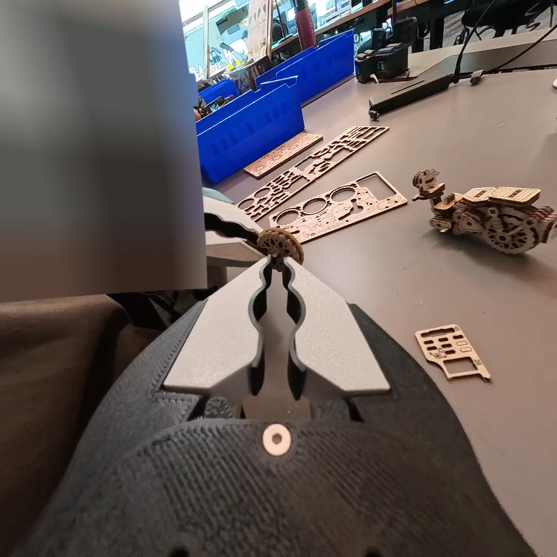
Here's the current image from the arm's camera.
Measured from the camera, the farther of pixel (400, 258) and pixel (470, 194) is pixel (400, 258).
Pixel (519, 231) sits 16.7 centimeters from the camera.
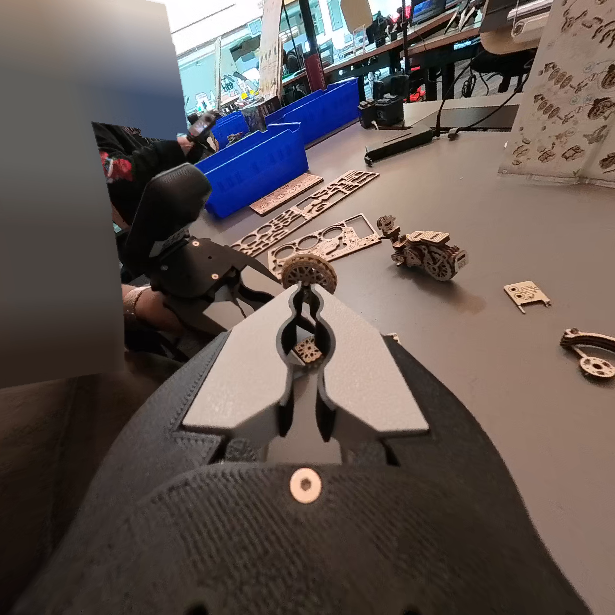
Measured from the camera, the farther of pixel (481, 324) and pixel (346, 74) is pixel (346, 74).
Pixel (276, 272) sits 38.1 centimeters from the camera.
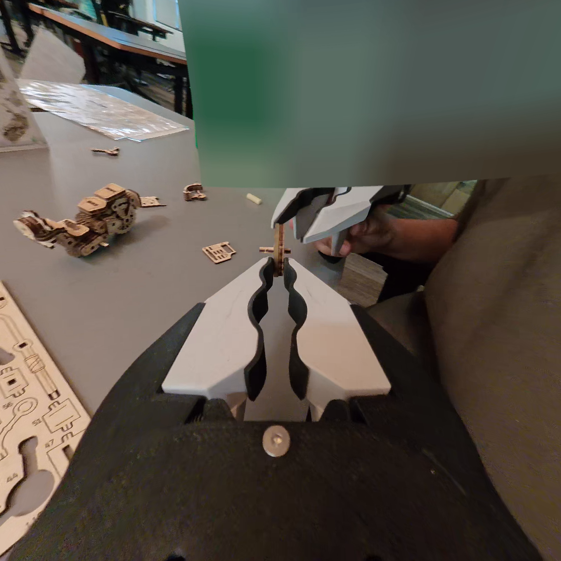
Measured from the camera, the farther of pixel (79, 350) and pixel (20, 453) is pixel (79, 350).
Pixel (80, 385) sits 14.8 centimeters from the camera.
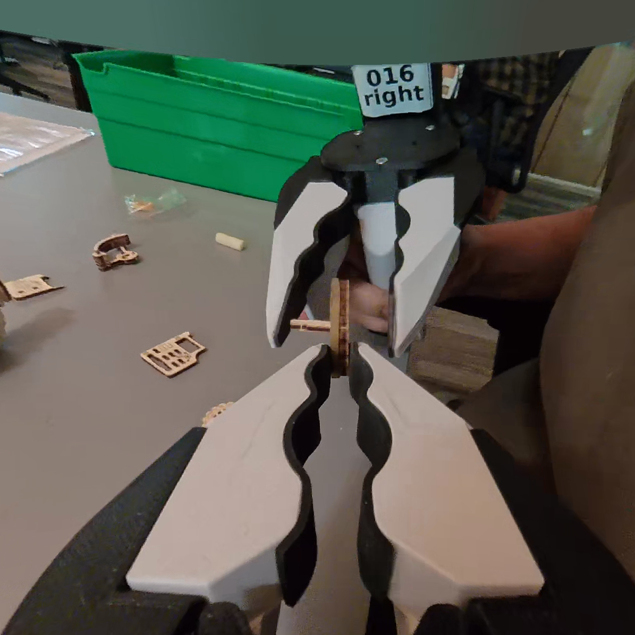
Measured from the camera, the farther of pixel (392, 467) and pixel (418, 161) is pixel (418, 161).
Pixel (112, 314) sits 31.0 centimeters from the camera.
